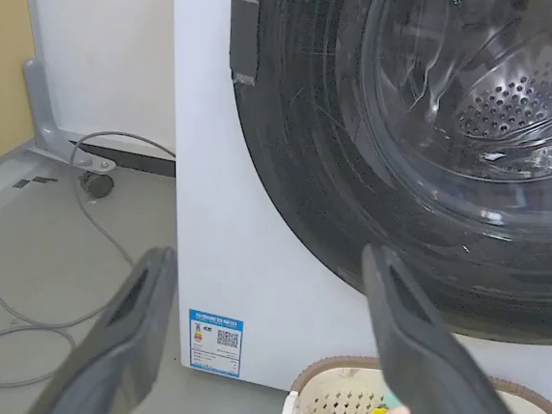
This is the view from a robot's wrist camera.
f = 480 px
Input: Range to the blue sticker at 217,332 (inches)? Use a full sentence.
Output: Looking through the camera, the blue sticker at 217,332 is about 23.1 in away.
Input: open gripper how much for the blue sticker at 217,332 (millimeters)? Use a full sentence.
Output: The real width of the blue sticker at 217,332 is roughly 69 mm.
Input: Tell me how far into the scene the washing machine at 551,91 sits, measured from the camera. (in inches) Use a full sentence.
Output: The camera sees the washing machine at 551,91 at a depth of 15.9 in.
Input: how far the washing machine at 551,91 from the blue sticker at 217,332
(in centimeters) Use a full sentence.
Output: The estimated distance from the blue sticker at 217,332 to the washing machine at 551,91 is 43.7 cm.
